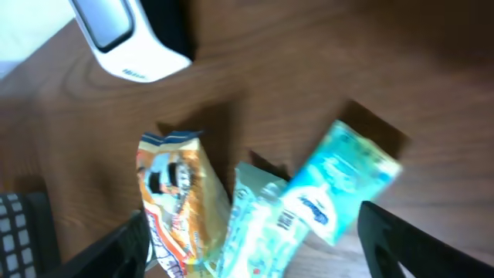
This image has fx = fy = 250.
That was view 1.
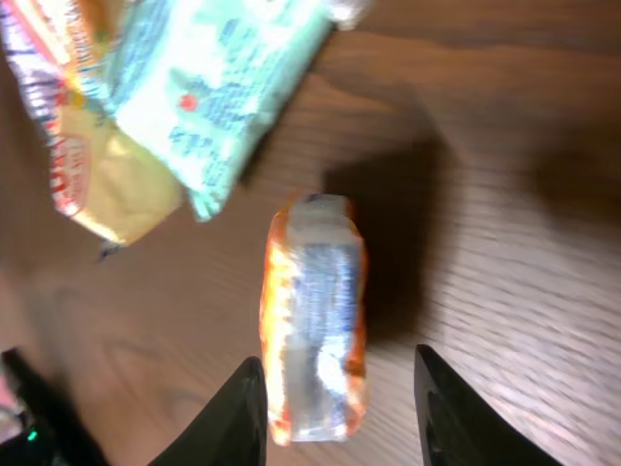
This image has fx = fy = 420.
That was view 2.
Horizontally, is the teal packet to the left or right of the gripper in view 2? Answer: Left.
